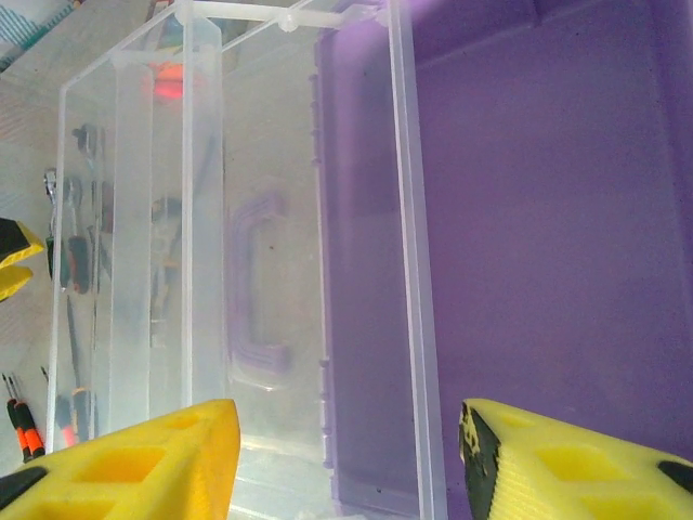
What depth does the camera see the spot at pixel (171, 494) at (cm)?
6.0 centimeters

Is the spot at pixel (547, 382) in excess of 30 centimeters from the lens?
no

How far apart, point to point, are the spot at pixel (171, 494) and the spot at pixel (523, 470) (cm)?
5.1 centimeters

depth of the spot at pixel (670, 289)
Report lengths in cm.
18.9 centimeters

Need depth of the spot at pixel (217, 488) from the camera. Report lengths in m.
0.079 meters

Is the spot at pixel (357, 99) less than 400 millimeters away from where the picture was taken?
yes

